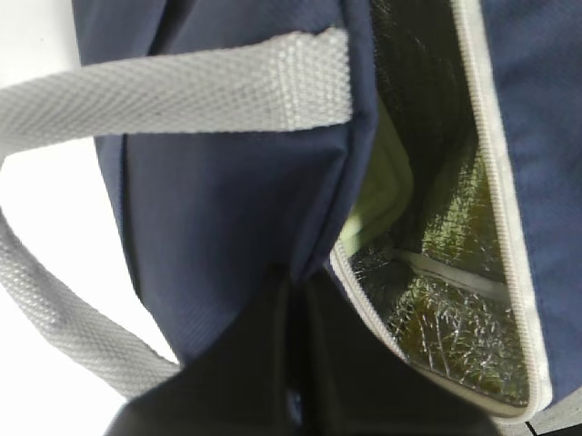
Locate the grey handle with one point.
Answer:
(x=182, y=95)
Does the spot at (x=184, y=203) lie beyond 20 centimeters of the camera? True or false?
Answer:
False
